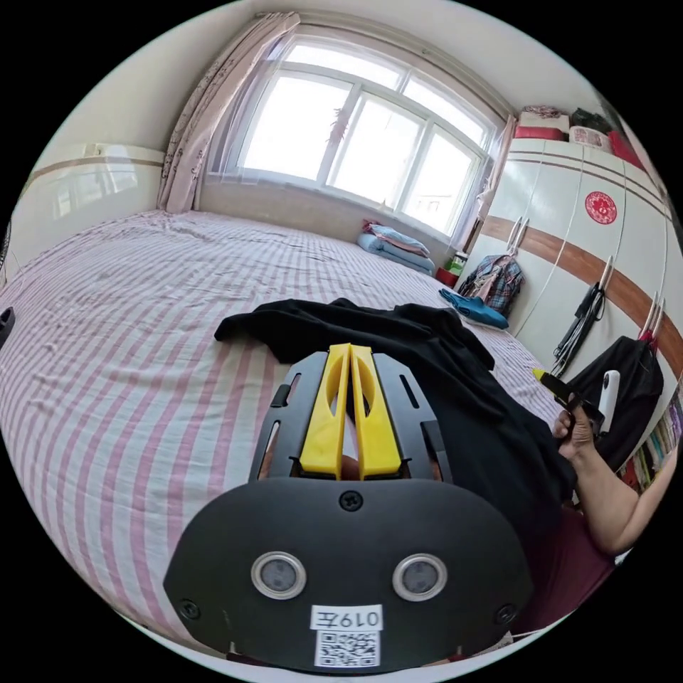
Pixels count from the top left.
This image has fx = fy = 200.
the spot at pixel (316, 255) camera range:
101 cm
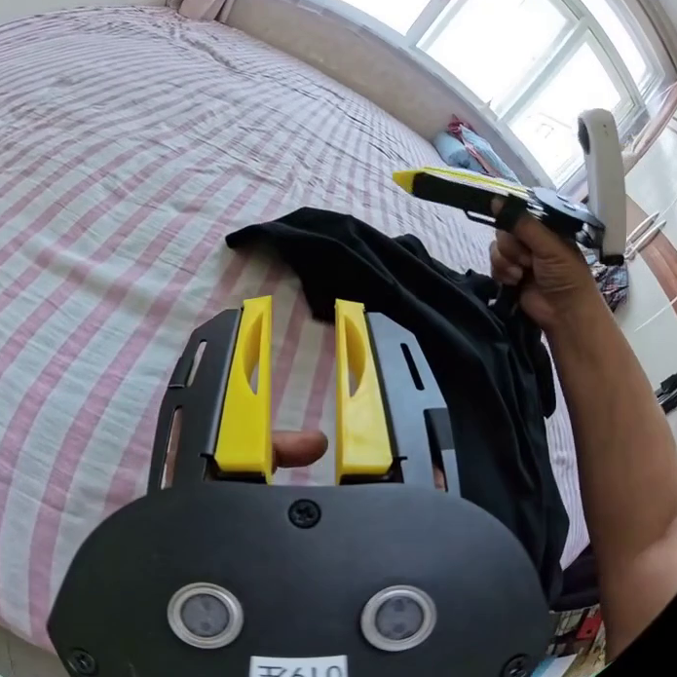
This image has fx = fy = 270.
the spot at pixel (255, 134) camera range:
42 cm
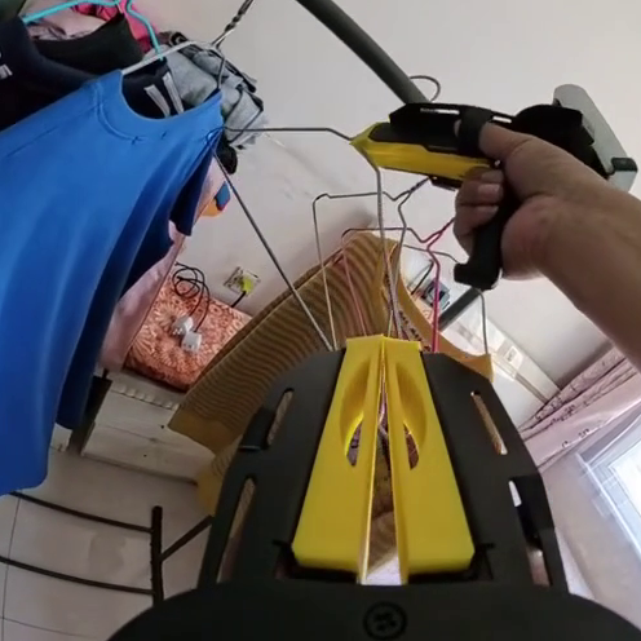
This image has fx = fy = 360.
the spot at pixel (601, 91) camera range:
135 cm
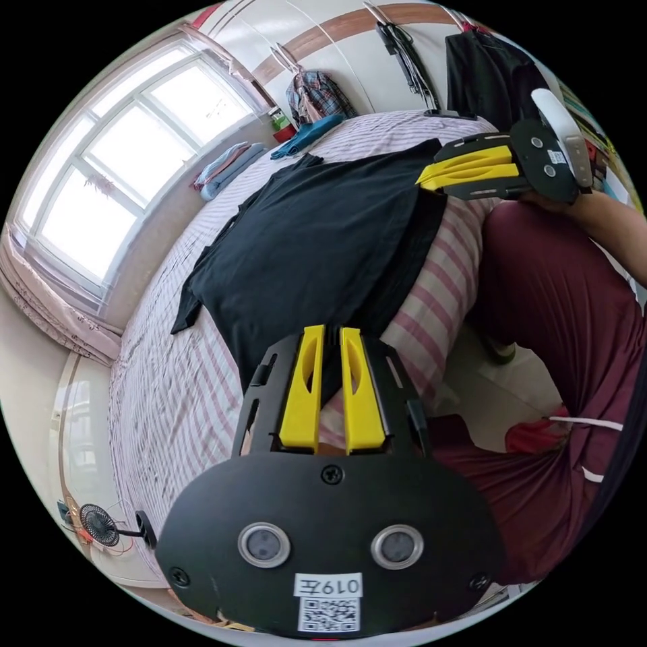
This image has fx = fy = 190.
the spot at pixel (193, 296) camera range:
52 cm
